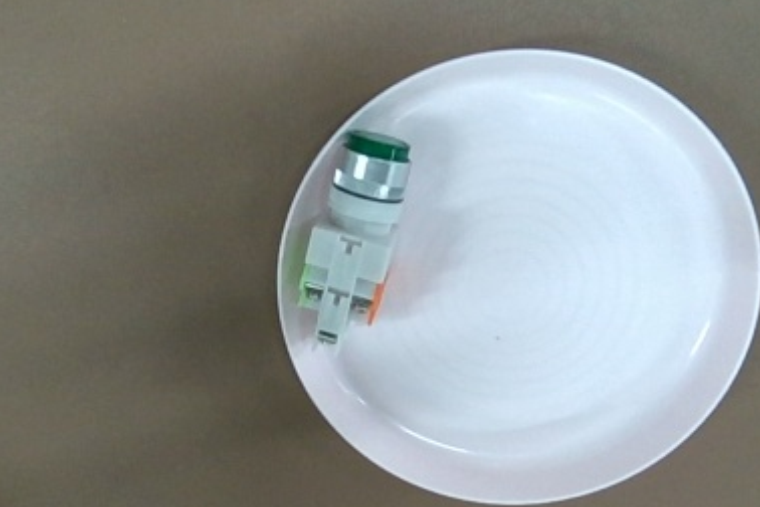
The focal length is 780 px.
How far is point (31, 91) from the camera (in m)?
0.311
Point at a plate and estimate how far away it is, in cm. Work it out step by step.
Pixel: (565, 322)
Opposite edges: (519, 51), (519, 503)
Size in the image = 503 - 51 = 452 px
Physical size ≈ 18.4 cm
Depth = focal length × physical size / size in the image = 780 × 18.4 / 452 = 31.8 cm
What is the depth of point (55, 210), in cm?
32.9
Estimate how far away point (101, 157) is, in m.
0.318
